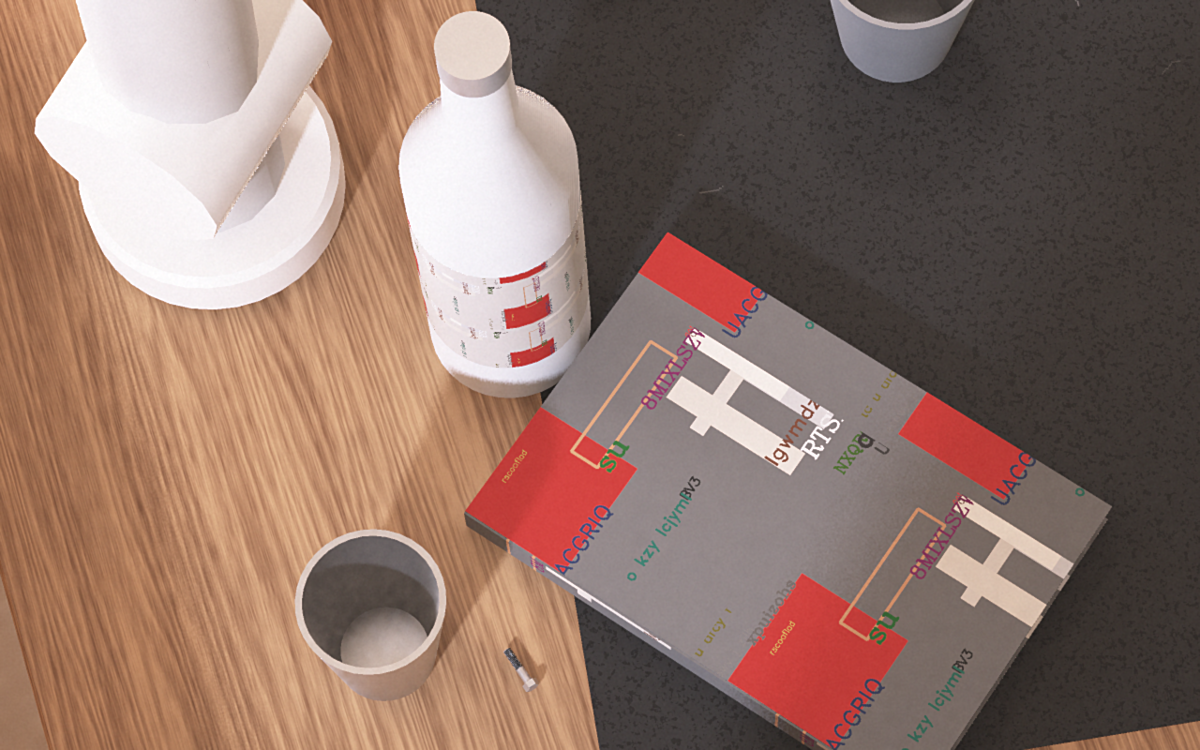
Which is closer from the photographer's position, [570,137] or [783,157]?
[570,137]

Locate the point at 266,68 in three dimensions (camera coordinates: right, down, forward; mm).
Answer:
(-147, -135, 1613)

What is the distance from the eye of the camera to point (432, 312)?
1.654m

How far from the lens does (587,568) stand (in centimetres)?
166.0

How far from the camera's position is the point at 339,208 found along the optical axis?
1.736 m

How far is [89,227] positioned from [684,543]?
1.082ft

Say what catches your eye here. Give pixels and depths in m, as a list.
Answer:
- book (786,514): 1.666 m
- cup (373,611): 1.672 m

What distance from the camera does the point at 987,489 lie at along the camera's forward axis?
5.472ft

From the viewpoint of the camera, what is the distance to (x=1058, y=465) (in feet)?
5.549

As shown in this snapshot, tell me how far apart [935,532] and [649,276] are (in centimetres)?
18.2

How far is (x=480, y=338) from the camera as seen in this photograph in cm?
164.2

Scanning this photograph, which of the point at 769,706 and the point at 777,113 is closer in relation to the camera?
the point at 769,706

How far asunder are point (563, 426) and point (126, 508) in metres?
0.208

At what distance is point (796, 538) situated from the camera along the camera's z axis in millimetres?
1662

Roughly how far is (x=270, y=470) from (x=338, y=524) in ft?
0.139

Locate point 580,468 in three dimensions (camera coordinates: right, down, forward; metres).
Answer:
(-0.009, 0.043, 1.677)

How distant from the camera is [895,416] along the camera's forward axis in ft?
5.516
